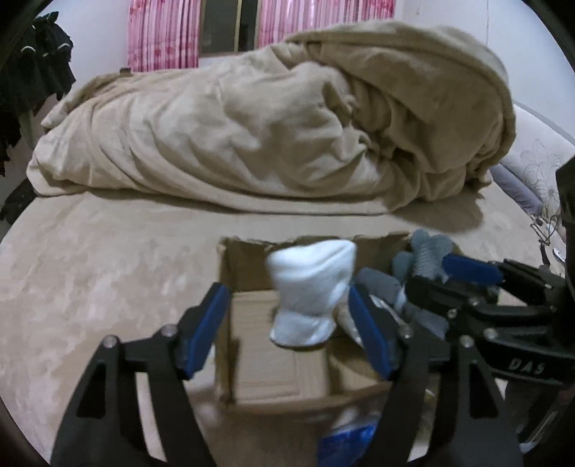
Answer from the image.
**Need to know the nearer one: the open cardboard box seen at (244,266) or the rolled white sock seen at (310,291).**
The rolled white sock, it seems.

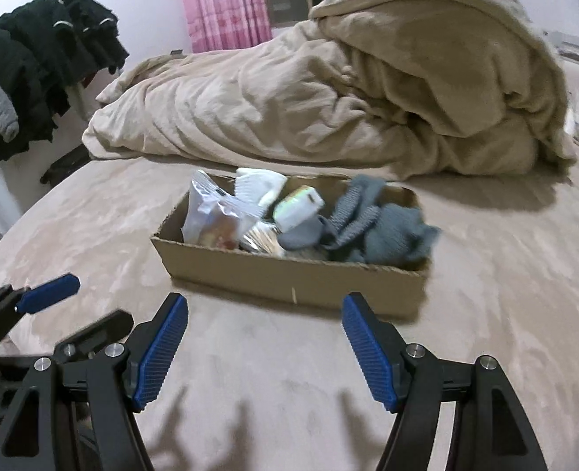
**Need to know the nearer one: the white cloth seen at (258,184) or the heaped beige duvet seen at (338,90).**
The white cloth, it seems.

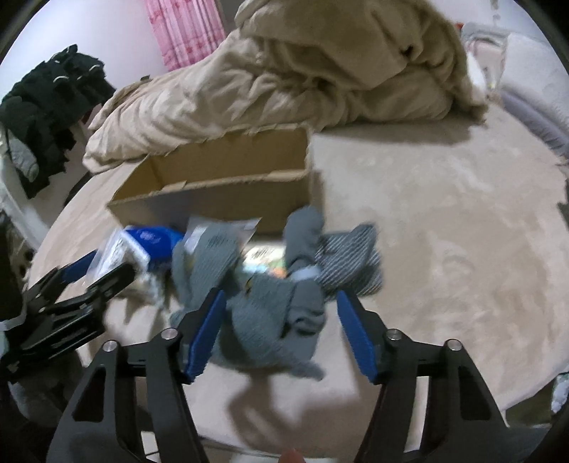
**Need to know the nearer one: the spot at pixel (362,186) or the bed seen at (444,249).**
The bed seen at (444,249), it seems.

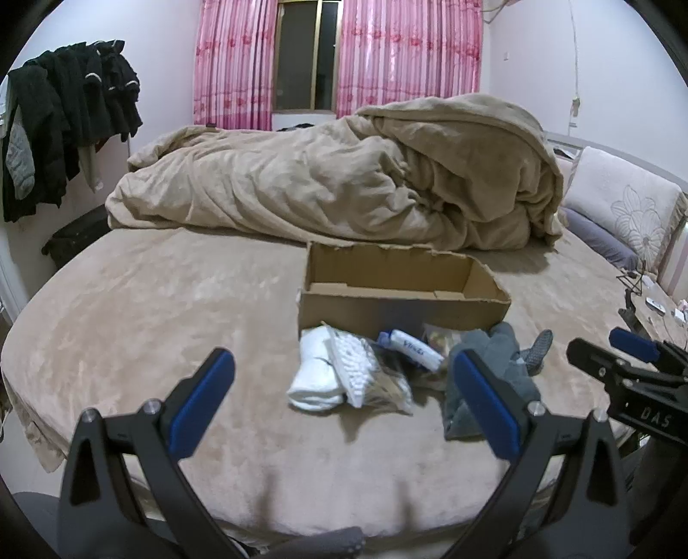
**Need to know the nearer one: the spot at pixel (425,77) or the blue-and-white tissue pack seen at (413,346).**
The blue-and-white tissue pack seen at (413,346), it seems.

